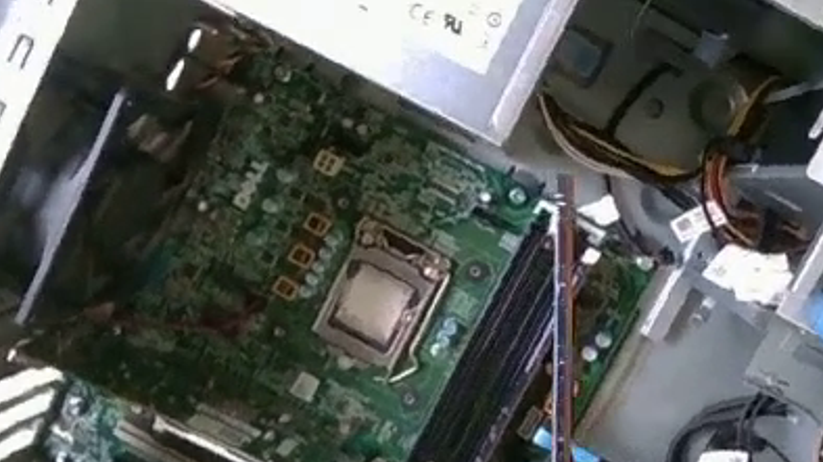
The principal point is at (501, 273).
Can you work out the 3D position of the square processor socket relative to the camera? Please use x right, y up, z backward and give the numbers in centimeters. (-5.8, -0.9, -41.7)
